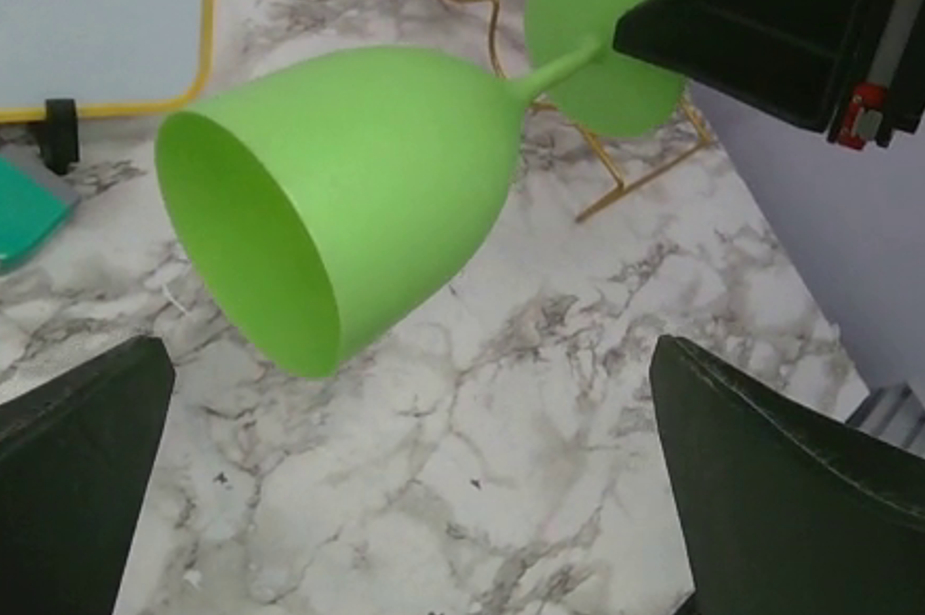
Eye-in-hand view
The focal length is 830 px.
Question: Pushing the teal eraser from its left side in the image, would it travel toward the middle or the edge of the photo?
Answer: The middle

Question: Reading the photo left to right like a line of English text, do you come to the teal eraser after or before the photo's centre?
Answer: Before

